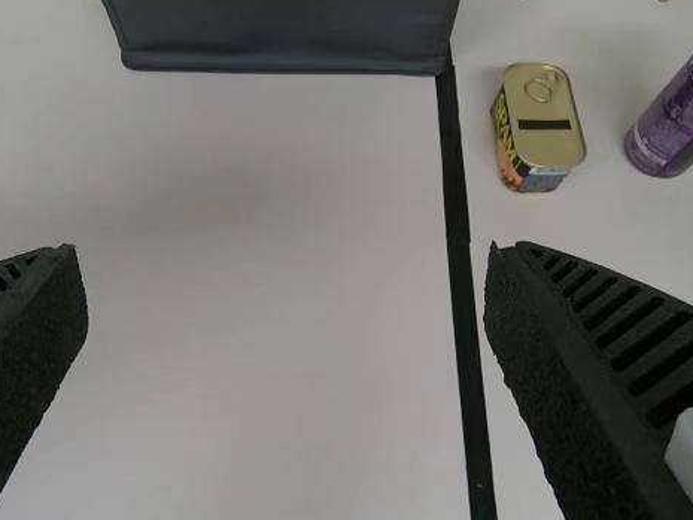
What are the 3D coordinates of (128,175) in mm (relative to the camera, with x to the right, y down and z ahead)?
(-183, -72, 483)

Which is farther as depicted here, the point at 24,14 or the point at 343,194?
the point at 24,14

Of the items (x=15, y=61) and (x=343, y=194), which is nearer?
(x=343, y=194)

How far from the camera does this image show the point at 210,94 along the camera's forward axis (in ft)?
1.69

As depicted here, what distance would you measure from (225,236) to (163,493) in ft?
0.63

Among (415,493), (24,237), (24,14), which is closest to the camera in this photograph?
(415,493)

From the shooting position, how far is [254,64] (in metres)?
0.52

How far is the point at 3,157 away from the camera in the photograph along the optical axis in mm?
485

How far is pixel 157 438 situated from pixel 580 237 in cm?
35.9

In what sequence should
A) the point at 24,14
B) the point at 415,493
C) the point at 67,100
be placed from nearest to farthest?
the point at 415,493
the point at 67,100
the point at 24,14

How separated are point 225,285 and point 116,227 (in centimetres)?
10.4

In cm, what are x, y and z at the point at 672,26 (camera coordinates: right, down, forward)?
(32.2, -23.1, 56.9)

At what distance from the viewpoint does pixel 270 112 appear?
511mm

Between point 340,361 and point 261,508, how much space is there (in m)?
0.11

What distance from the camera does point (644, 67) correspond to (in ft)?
1.80

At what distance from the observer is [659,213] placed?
492mm

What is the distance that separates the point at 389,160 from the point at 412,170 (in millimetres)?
21

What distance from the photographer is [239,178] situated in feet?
1.59

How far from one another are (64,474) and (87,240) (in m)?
0.17

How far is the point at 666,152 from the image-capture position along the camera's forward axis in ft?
1.54

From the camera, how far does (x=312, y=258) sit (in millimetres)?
464

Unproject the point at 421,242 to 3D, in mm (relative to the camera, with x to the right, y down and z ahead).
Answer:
(59, -15, 473)

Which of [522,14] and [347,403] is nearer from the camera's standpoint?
[347,403]
